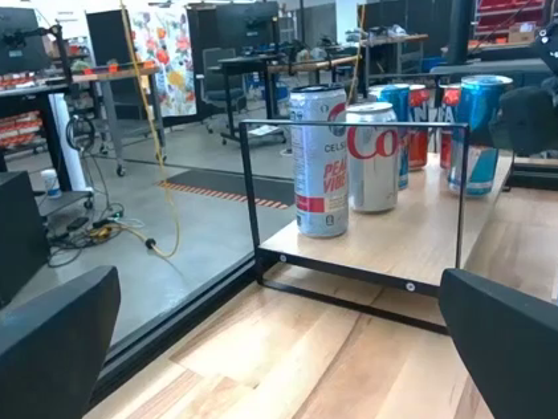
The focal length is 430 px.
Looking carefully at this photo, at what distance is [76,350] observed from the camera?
80mm

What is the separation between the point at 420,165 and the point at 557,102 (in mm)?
239

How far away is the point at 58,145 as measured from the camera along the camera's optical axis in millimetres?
2598

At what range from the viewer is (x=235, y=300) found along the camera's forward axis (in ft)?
1.436

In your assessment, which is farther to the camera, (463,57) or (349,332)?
(463,57)

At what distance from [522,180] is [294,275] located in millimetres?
431

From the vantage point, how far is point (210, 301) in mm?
425

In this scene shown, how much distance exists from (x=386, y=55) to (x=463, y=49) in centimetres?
347.7

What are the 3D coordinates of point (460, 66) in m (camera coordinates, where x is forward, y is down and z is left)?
(0.978, -0.314, -0.397)

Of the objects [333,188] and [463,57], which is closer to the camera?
[333,188]

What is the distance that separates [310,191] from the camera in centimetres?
45.9

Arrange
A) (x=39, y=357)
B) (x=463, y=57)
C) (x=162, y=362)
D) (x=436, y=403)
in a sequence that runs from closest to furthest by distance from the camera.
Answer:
(x=39, y=357) → (x=436, y=403) → (x=162, y=362) → (x=463, y=57)

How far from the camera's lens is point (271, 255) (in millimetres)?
455

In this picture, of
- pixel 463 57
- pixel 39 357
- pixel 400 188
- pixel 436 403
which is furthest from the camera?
pixel 463 57

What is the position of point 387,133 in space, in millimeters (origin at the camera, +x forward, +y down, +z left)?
(500, -86, -122)

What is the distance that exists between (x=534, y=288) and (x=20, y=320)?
0.457m

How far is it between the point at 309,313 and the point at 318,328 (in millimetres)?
23

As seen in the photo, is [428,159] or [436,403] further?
[428,159]

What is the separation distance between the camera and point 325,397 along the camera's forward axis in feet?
1.013

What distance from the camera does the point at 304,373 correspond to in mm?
332

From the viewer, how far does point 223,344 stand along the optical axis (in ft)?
1.214

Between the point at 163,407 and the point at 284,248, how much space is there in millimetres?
198

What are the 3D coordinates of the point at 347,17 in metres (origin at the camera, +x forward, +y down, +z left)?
(4.295, -1.888, -0.668)
